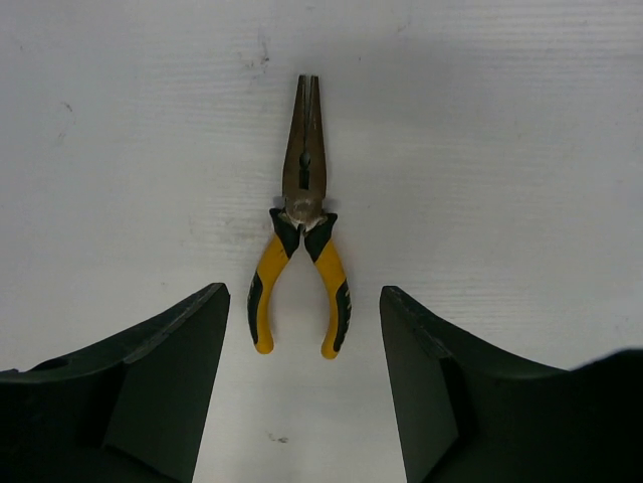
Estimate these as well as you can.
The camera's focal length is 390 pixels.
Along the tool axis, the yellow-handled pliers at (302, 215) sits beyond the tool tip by 2.2 inches.
